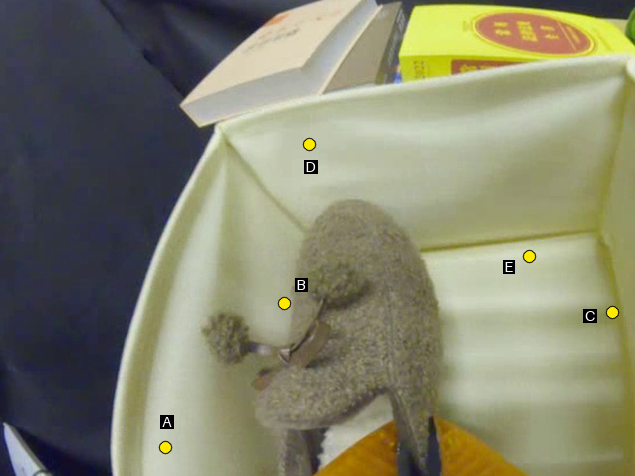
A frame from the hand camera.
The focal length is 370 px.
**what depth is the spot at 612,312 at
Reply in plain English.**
From where the picture was taken, the spot at 612,312 is about 157mm away.

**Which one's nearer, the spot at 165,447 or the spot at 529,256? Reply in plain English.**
Measured from the camera, the closer of the spot at 165,447 and the spot at 529,256 is the spot at 165,447.

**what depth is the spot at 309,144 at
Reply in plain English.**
From the viewpoint of this photo, the spot at 309,144 is 168mm away.

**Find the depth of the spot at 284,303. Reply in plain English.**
The spot at 284,303 lies at roughly 196mm from the camera.

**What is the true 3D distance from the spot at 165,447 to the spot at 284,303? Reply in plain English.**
The 3D distance between the spot at 165,447 and the spot at 284,303 comes to 109mm.

